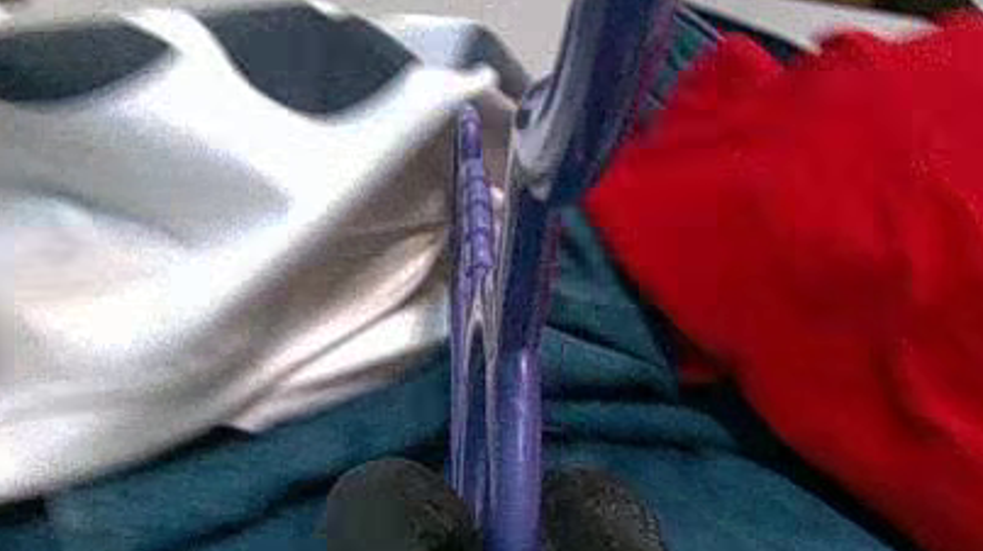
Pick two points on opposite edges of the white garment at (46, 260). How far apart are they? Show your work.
Actual size: about 8.8 cm
Edges: (10, 105), (97, 472)
Apparent size = sqrt((97 - 10)^2 + (472 - 105)^2) = 377 px
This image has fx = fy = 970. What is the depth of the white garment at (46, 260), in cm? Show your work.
Distance from the camera = focal length * actual size / apparent size = 970 * 8.8 / 377 = 22.6 cm
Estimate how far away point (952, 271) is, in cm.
24.6
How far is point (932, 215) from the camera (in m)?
0.255
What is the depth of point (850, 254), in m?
0.260
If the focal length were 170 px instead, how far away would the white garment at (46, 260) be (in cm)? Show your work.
Distance from the camera = focal length * actual size / apparent size = 170 * 8.8 / 377 = 4.0 cm
